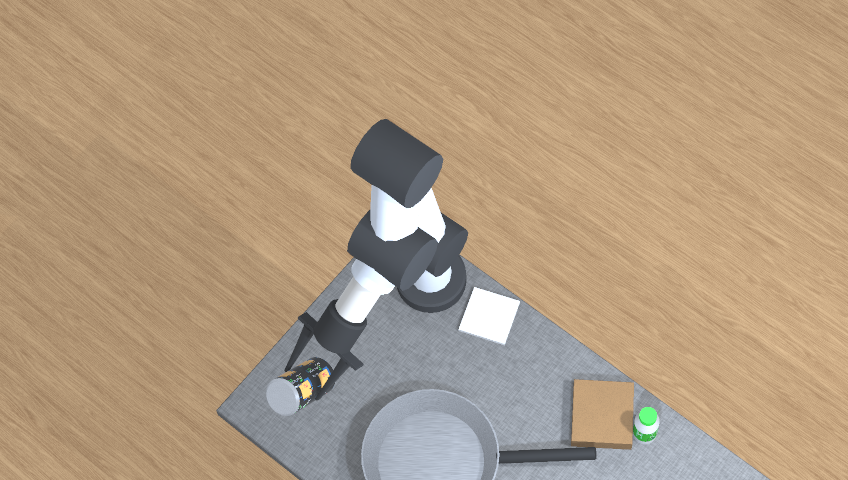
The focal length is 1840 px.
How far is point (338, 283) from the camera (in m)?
3.38
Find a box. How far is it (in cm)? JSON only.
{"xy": [602, 414], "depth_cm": 321.6}
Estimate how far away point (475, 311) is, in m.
3.33
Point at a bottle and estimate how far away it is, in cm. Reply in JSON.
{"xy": [646, 426], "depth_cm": 315.5}
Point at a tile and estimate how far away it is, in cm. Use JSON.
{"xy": [489, 316], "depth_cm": 332.8}
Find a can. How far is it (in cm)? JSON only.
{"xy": [298, 386], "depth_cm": 302.6}
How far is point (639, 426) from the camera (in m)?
3.16
